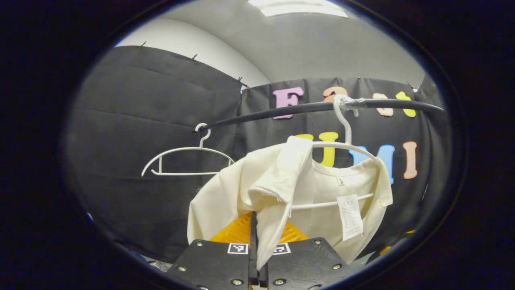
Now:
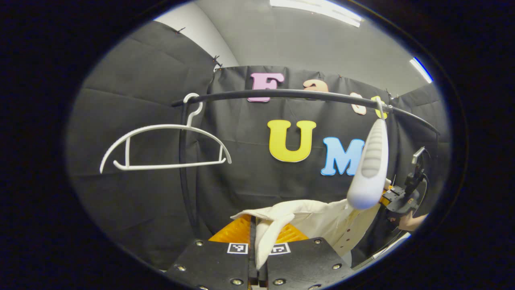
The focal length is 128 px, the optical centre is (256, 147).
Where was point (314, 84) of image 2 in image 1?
[333, 92]
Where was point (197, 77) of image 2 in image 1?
[226, 100]
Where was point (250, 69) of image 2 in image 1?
[272, 86]
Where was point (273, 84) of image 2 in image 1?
[294, 99]
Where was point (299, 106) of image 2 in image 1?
[321, 117]
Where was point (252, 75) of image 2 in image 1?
[274, 92]
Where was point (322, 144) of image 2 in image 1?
[348, 155]
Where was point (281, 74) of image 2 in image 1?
[299, 87]
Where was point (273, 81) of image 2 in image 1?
[294, 96]
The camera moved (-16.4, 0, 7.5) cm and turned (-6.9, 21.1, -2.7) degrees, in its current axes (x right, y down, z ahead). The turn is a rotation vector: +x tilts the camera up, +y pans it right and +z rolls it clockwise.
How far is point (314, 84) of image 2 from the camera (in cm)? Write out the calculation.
In image 1: (333, 92)
Lens distortion: too large to triangulate
Depth ≈ 93.6 cm
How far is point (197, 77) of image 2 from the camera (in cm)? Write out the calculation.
In image 1: (226, 100)
Lens distortion: too large to triangulate
Depth ≈ 88.4 cm
